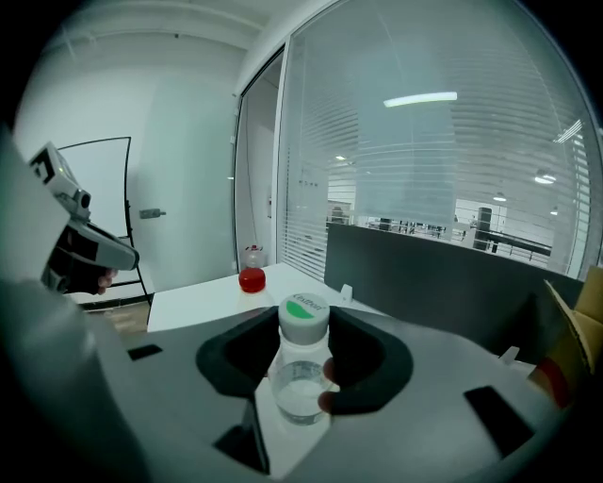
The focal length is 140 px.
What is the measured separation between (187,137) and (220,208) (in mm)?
787

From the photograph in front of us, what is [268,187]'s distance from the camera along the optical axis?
192.9cm

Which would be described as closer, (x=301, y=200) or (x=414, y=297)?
(x=414, y=297)

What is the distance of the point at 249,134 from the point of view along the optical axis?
158.0 cm

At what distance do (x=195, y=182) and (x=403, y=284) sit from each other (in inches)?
64.18

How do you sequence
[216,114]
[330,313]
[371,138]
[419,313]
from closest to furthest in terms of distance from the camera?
[330,313] < [419,313] < [371,138] < [216,114]

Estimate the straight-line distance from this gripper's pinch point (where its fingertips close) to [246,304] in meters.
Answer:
0.09

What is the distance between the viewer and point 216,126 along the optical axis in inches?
43.74

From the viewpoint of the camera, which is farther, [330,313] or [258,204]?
[258,204]

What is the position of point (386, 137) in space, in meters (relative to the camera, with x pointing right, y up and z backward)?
(0.263, 0.311, -0.355)

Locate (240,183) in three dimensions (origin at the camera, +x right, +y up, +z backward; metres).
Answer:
(-0.782, 0.658, -1.633)

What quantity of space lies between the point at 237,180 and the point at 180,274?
116.6cm

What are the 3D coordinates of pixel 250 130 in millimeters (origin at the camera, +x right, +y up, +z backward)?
(-710, 1410, -1578)

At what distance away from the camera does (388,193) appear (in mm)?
390

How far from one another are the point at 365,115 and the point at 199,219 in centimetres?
148.8

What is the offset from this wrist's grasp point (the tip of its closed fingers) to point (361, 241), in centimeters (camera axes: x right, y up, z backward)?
(17.9, 3.8, -29.5)

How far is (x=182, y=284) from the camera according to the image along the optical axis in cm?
111.1

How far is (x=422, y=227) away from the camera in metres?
0.33

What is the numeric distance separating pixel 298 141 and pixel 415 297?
30.53 inches

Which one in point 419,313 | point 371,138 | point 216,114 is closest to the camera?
point 419,313

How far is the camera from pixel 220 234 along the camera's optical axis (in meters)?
1.38

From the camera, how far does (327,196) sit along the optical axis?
55.6cm

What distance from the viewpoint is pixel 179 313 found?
12.08 inches

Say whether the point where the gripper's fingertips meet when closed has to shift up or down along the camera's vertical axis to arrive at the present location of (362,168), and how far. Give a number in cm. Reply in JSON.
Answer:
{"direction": "up", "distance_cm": 28.3}

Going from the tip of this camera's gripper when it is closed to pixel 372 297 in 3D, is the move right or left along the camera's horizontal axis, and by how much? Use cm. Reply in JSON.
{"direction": "right", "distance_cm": 21.9}

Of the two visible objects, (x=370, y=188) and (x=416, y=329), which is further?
(x=370, y=188)

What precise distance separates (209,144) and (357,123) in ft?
4.66
